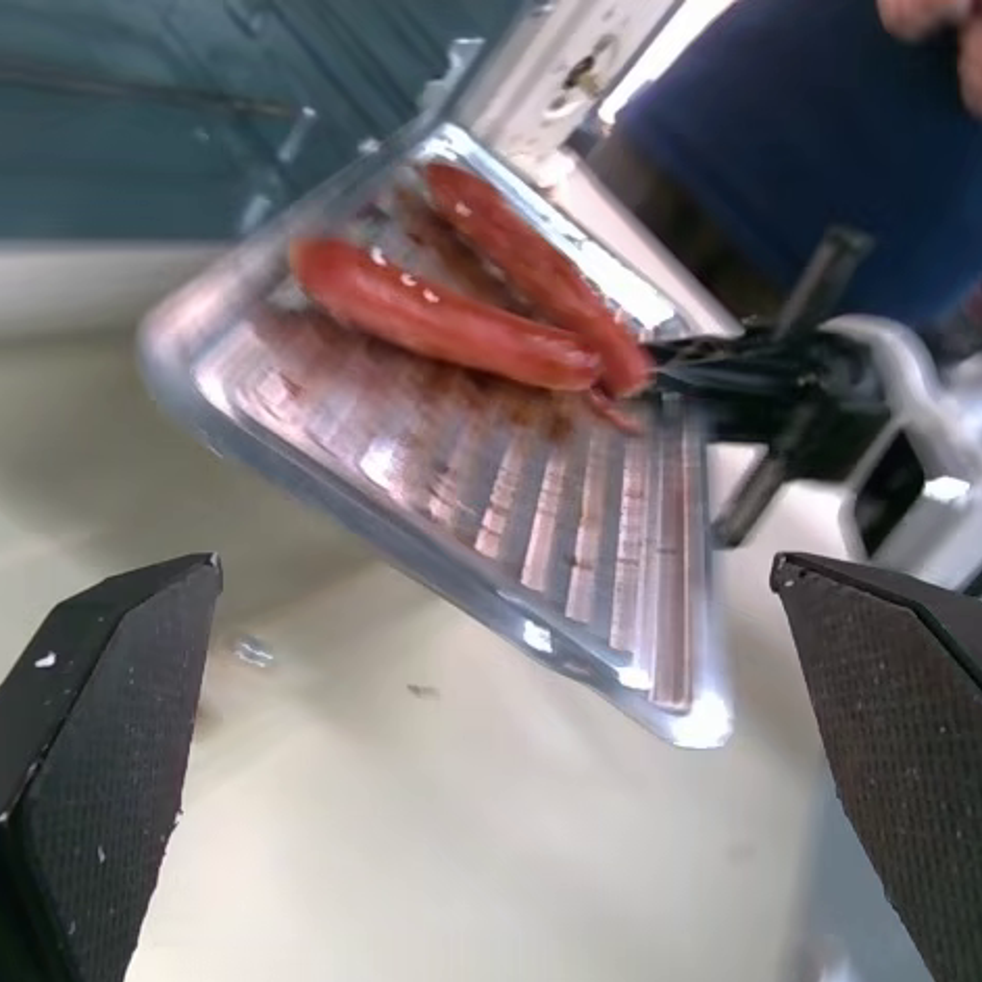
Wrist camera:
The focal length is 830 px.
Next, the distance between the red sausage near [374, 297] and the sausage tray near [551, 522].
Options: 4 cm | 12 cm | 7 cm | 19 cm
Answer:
7 cm
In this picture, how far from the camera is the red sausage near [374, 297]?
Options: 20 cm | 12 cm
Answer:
20 cm
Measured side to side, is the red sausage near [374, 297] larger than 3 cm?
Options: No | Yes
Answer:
No
